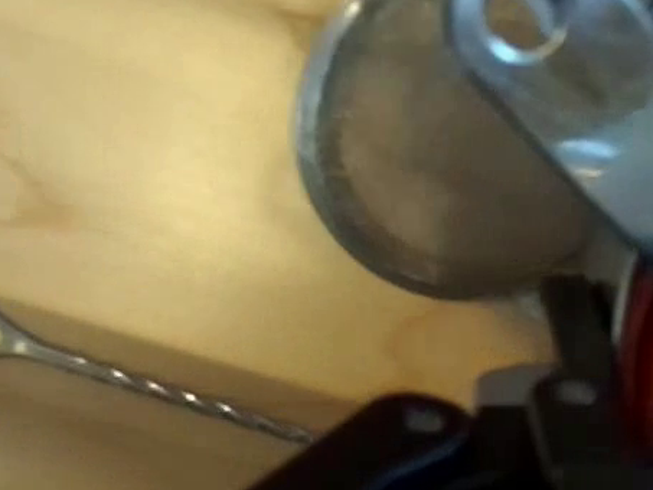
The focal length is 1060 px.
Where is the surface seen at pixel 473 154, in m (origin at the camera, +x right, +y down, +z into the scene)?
(0.032, -0.020, 0.226)

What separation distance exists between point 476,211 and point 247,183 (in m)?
0.05

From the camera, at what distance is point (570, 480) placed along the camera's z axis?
0.10m

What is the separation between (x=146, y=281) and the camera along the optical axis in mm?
244

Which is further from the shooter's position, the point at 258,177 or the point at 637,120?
the point at 258,177

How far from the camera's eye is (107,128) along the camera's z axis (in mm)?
235

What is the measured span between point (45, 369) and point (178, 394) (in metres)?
0.03

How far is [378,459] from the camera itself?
4.39 inches

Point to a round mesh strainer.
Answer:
(425, 140)

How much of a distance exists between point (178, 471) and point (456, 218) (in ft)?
0.27

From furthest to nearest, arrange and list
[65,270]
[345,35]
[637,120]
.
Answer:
[65,270]
[345,35]
[637,120]

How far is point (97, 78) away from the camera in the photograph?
0.760 ft

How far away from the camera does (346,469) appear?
11.0 centimetres

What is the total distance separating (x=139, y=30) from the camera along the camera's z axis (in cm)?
22.8

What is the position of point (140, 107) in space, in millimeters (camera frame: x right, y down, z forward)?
(-40, -30, 233)

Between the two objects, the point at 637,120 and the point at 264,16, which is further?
the point at 264,16

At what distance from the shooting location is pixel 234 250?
9.49 inches

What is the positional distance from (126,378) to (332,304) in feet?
0.16
